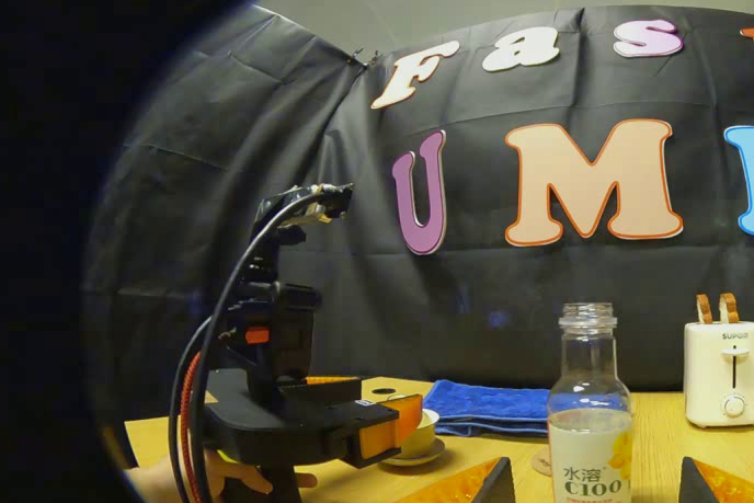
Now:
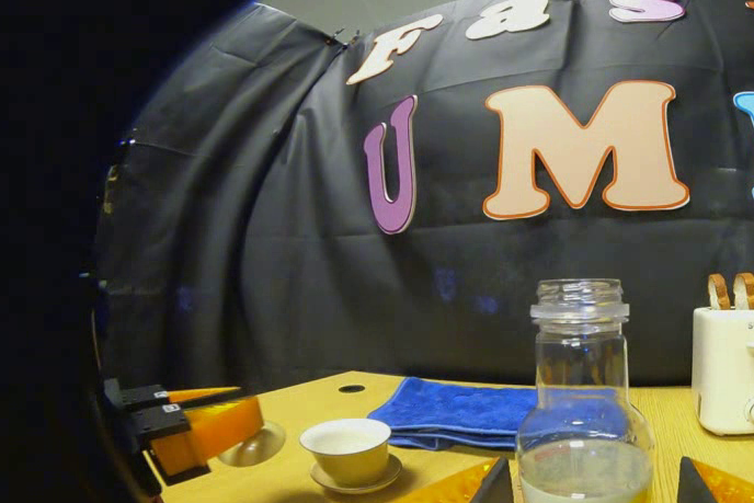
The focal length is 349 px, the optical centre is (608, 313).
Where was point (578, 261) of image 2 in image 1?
[587, 282]
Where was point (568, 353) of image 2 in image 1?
[581, 347]
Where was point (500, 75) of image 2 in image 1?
[516, 110]
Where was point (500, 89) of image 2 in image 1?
[517, 126]
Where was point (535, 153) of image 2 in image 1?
[549, 188]
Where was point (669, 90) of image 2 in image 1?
[666, 128]
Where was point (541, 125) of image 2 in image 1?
[555, 162]
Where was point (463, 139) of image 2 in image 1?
[484, 170]
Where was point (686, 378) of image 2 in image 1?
[679, 383]
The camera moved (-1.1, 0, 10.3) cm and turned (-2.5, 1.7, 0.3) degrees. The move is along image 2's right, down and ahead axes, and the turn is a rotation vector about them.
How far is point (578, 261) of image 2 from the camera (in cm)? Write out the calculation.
Match in image 1: (587, 282)
Lens distortion: small
Corrected for the turn = (587, 282) rotated by (2.5, -1.7, -0.3) degrees = (576, 267)
Parallax in y = 267 − 261 = 6 px, too small to triangulate
Estimated depth ≈ 59.5 cm
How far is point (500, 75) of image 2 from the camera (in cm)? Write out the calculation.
Match in image 1: (516, 110)
Lens distortion: too large to triangulate
Estimated depth ≈ 56.9 cm
